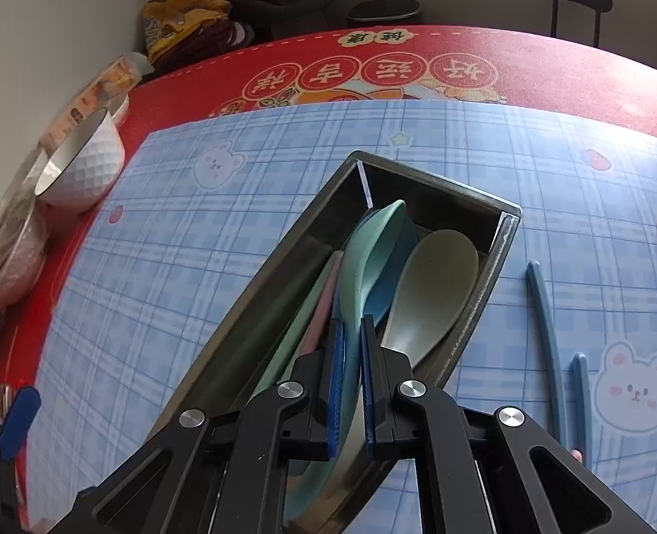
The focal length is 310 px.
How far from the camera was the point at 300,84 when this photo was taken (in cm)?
30.0

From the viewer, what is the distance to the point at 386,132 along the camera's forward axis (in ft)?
0.746

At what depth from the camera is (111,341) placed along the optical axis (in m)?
0.206

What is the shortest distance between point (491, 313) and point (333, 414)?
0.110 m

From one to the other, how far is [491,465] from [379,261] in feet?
0.316

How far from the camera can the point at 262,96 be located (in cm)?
30.8

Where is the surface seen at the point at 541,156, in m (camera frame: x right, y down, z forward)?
(0.155, -0.080, 0.180)

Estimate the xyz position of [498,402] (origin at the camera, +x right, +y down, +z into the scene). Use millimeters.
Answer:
(81, 67, 125)

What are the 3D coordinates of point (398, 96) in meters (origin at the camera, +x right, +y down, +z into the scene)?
(0.062, -0.153, 0.248)

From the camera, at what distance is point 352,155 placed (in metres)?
0.166

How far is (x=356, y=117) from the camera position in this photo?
24.6 cm

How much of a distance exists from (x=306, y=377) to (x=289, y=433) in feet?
0.074

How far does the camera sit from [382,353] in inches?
3.83

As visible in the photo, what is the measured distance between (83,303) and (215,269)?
0.562 feet

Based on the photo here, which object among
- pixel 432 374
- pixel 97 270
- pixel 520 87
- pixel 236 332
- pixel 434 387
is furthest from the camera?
pixel 97 270

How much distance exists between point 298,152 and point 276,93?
119mm

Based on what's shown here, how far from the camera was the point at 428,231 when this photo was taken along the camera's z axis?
0.161m

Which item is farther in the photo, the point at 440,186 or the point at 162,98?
the point at 162,98

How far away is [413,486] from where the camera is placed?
11.8 cm

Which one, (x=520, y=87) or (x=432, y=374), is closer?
(x=432, y=374)

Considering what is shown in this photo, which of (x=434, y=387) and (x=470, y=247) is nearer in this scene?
(x=434, y=387)

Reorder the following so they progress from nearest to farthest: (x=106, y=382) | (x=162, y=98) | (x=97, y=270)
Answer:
(x=106, y=382), (x=97, y=270), (x=162, y=98)

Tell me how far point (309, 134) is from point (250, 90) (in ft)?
0.488
